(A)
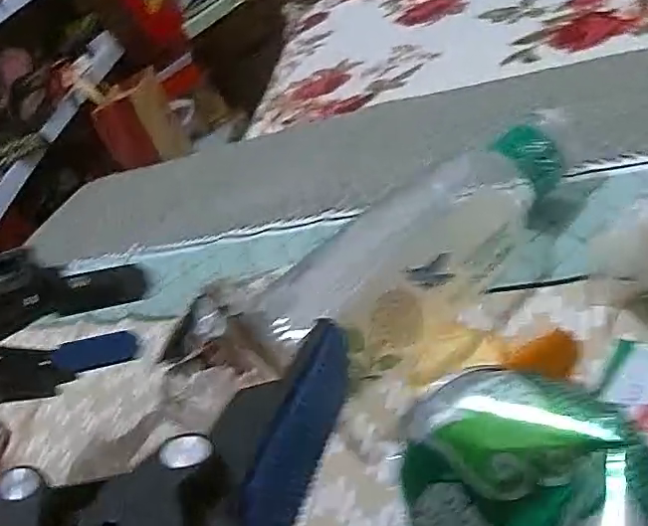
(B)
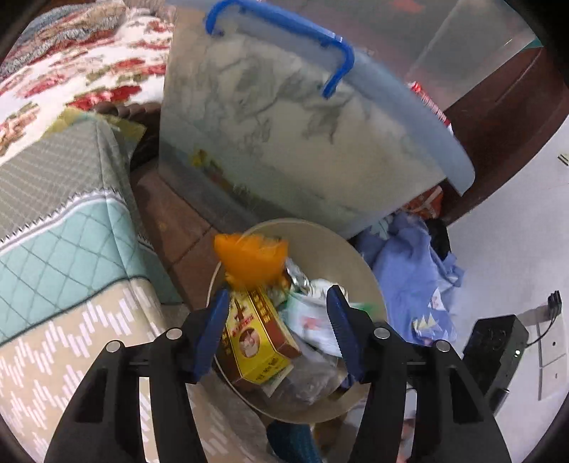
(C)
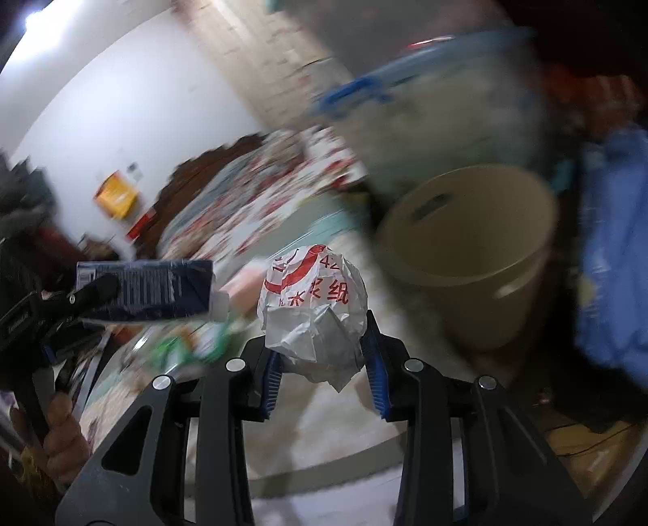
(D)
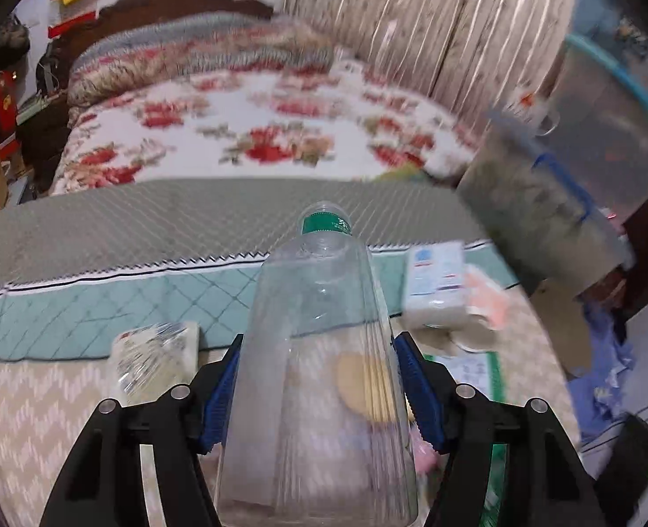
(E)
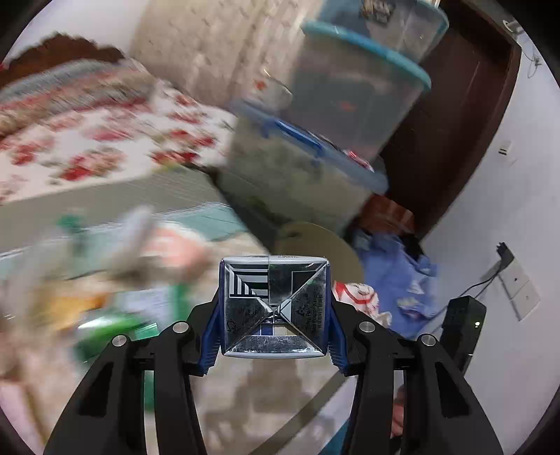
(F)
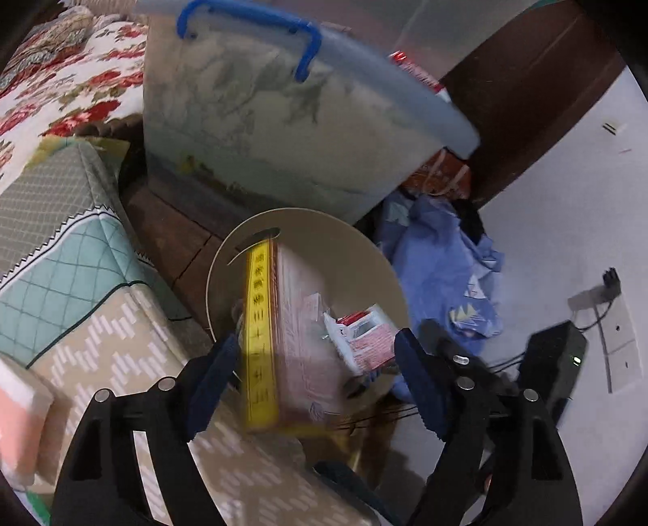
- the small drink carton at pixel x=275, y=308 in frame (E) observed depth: 8.2 cm
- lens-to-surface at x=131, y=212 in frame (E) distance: 31.3 cm
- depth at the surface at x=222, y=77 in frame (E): 107.6 cm
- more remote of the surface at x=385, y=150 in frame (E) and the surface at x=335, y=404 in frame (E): the surface at x=385, y=150 in frame (E)
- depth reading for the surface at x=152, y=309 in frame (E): 19.6 cm
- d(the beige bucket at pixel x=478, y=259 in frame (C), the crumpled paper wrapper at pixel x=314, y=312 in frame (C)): 37.0 cm
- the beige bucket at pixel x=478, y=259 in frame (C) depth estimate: 35.2 cm
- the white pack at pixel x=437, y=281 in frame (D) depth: 23.6 cm
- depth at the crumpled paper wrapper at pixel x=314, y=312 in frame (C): 8.3 cm
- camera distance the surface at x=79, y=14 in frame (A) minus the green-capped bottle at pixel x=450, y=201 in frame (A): 173.4 cm
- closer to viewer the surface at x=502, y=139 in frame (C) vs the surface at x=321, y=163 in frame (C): the surface at x=502, y=139 in frame (C)
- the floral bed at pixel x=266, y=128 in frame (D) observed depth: 60.5 cm
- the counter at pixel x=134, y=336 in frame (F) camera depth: 13.1 cm
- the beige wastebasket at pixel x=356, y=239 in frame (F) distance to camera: 29.1 cm
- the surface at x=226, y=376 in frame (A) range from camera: 29.3 cm
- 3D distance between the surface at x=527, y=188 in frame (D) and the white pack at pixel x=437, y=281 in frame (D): 41.2 cm
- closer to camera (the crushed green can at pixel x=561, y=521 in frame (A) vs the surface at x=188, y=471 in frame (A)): the surface at x=188, y=471 in frame (A)
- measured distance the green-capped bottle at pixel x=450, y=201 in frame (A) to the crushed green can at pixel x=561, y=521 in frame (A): 15.8 cm
